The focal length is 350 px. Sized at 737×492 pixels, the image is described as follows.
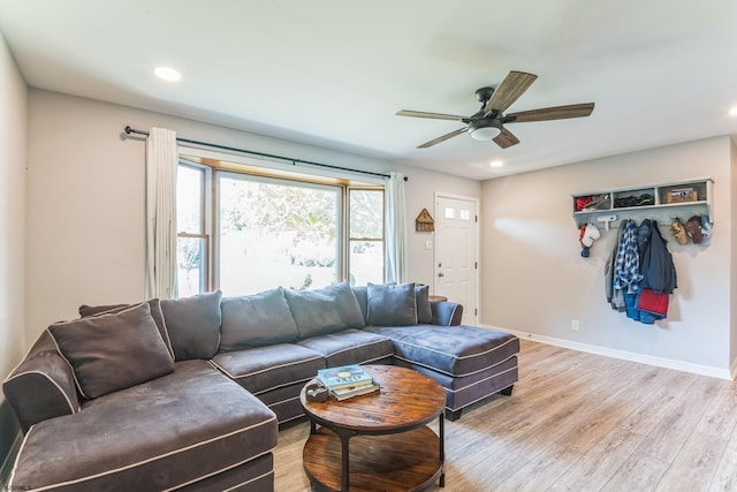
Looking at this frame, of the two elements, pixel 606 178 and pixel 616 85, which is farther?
pixel 606 178

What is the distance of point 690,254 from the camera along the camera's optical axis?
12.2ft

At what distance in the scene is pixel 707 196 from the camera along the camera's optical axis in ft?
11.5

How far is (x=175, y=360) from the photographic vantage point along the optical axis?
2.48 metres

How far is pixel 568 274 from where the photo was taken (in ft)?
15.4

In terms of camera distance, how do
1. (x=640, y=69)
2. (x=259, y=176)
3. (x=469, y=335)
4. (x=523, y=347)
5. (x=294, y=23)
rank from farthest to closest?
(x=523, y=347)
(x=259, y=176)
(x=469, y=335)
(x=640, y=69)
(x=294, y=23)

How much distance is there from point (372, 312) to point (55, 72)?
3167 millimetres

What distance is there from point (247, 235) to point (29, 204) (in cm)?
171

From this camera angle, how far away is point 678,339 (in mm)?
3785

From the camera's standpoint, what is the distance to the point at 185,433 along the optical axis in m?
1.48

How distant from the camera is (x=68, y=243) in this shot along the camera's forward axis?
2.60 m

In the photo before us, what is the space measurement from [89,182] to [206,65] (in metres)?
1.39

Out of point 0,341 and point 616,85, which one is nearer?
point 0,341

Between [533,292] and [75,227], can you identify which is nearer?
[75,227]

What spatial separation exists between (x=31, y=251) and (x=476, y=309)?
5405 millimetres

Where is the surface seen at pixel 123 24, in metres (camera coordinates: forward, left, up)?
(1.82, 1.29, 1.17)

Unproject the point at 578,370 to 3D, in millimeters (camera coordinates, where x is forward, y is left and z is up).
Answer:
(3748, -2280, -1349)

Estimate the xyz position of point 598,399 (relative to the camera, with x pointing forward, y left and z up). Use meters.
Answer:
(3.01, -2.00, -1.34)

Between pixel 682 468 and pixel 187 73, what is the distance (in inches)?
157

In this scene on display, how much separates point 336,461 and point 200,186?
9.23 ft

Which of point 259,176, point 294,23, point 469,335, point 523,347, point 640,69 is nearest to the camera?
point 294,23

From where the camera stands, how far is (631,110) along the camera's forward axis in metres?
2.88

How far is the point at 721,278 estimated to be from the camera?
3.54m
